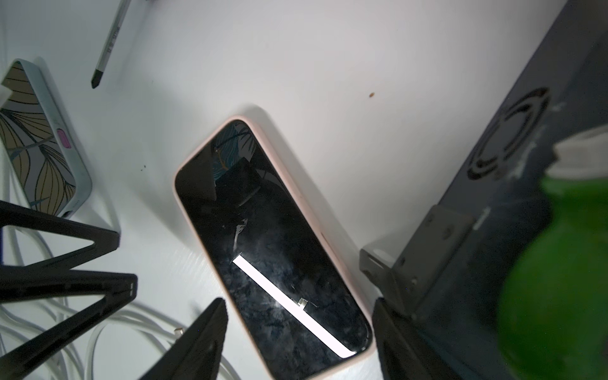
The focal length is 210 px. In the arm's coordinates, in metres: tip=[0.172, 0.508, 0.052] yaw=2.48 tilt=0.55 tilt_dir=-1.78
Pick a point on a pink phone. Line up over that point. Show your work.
Pink phone: at (273, 237)
Where the gripper would land: (313, 282)
Gap right in the image ≈ -0.024 m
Gap up in the image ≈ 0.023 m
Image right, in the arm's axes = (cos(yaw), sin(yaw)) = (cos(2.48), sin(2.48)) = (-0.789, 0.614)
Image up, in the arm's axes = (-sin(yaw), cos(yaw)) = (-0.614, -0.789)
Move = gap right × image right + gap up × image up = -0.024 × (-0.789, 0.614) + 0.023 × (-0.614, -0.789) = (0.005, -0.033) m
New position = tip + move = (0.172, 0.508) + (0.005, -0.033) = (0.177, 0.475) m
Length of the move = √(0.005² + (-0.033)²) = 0.033 m
Already lined up (within 0.02 m)? 0.033 ≥ 0.02, so no
